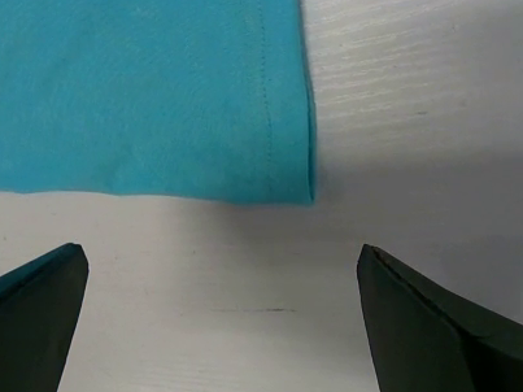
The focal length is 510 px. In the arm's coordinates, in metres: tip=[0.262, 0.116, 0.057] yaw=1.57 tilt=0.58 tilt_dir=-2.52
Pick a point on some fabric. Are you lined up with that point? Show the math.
Fabric: at (91, 36)
Spot straight below the gripper: (271, 197)
Gap right in the picture ~ -0.070 m
Gap up in the picture ~ 0.055 m
Picture right, in the arm's axes = (cos(yaw), sin(yaw)) = (cos(1.57), sin(1.57)) = (0.001, 1.000)
Picture up, in the arm's axes = (-sin(yaw), cos(yaw)) = (-1.000, 0.001)
Move = gap right * picture right + gap up * picture up = -0.070 * (0.001, 1.000) + 0.055 * (-1.000, 0.001) = (-0.055, -0.070) m
Target = tip + move = (0.262, 0.116) + (-0.055, -0.070) = (0.207, 0.046) m
Length of the move = sqrt((-0.055)**2 + (-0.070)**2) = 0.089 m
Lined up (within 0.02 m)? 0.089 >= 0.02, so no
